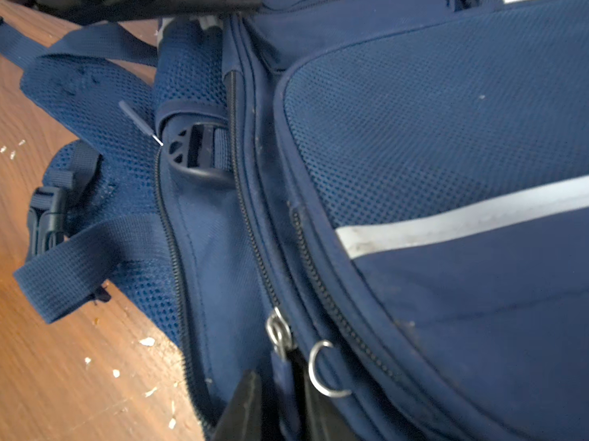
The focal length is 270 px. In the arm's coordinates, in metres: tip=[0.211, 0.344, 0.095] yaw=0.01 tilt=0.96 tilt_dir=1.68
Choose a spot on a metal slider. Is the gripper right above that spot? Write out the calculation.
Metal slider: at (277, 330)
Spot straight below the gripper: (263, 381)
Error right in the image: about 0.007 m
Error up in the image: about 0.014 m
Image right, in the arm's axes = (cos(yaw), sin(yaw)) = (cos(0.01), sin(0.01)) = (1.000, 0.010)
Image up, in the arm's axes = (-sin(yaw), cos(yaw)) = (-0.010, 1.000)
Move = error right * image right + error up * image up = 0.007 * (1.000, 0.010) + 0.014 * (-0.010, 1.000) = (0.007, 0.014) m
New position = tip + move = (0.211, 0.344) + (0.007, 0.014) = (0.218, 0.358) m
Distance to move = sqrt(0.007^2 + 0.014^2) = 0.016 m
Lined up (within 0.02 m)? 0.016 < 0.02, so yes
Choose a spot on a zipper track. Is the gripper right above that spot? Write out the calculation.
Zipper track: at (251, 224)
Spot straight below the gripper: (263, 381)
Error right in the image: about -0.001 m
Error up in the image: about 0.047 m
Image right, in the arm's axes = (cos(yaw), sin(yaw)) = (cos(0.01), sin(0.01)) = (1.000, 0.010)
Image up, in the arm's axes = (-sin(yaw), cos(yaw)) = (-0.010, 1.000)
Move = error right * image right + error up * image up = -0.001 * (1.000, 0.010) + 0.047 * (-0.010, 1.000) = (-0.001, 0.047) m
New position = tip + move = (0.211, 0.344) + (-0.001, 0.047) = (0.210, 0.391) m
Distance to move = sqrt((-0.001)^2 + 0.047^2) = 0.047 m
Lined up (within 0.02 m)? 0.047 >= 0.02, so no
